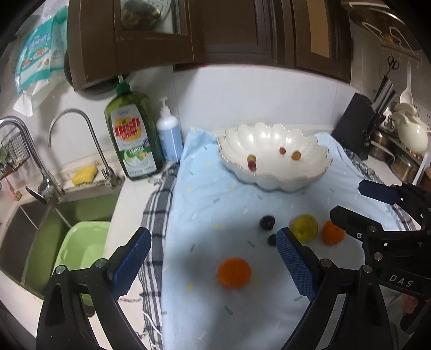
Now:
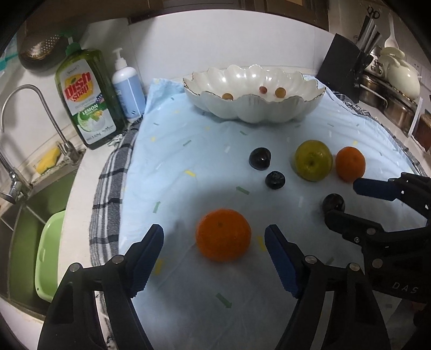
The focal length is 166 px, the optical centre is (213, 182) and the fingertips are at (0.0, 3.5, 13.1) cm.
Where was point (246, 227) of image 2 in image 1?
[248, 269]
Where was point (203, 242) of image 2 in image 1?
[222, 275]
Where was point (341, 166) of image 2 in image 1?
[325, 233]
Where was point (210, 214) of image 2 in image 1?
[226, 259]
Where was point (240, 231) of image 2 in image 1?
[244, 271]
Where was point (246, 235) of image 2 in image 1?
[248, 274]
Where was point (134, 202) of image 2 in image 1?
[175, 240]
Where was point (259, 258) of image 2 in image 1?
[254, 289]
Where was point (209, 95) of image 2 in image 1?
[238, 168]
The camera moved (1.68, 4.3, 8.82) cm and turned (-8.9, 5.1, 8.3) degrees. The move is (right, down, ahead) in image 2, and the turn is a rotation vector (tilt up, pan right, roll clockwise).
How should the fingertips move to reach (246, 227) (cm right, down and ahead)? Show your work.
Match in image 1: (248, 269)
Lens distortion: too large to triangulate
Estimated depth: about 12.3 cm
Right of the camera = (x - centre x) * depth / focal length = (246 - 213) * 12.3 / 166 = 2.4 cm
Down from the camera = (y - centre y) * depth / focal length = (227 - 182) * 12.3 / 166 = 3.3 cm
Offset = (right, down, depth) - fingertips = (2.4, 3.3, 12.3) - (0.0, 3.5, 13.1) = (2.4, -0.2, -0.8) cm
Would closing now pinch that exact spot? maybe
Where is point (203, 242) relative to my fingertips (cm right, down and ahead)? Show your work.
Match in image 1: (222, 275)
Lens distortion: too large to triangulate
Estimated depth: about 11.7 cm
Right of the camera: about -0.8 cm
Down from the camera: about 4.4 cm
Offset = (right, down, depth) - fingertips = (-0.8, 4.4, 11.7) - (0.0, 3.5, 13.1) = (-0.8, 0.9, -1.4) cm
Would closing now pinch that exact spot? yes
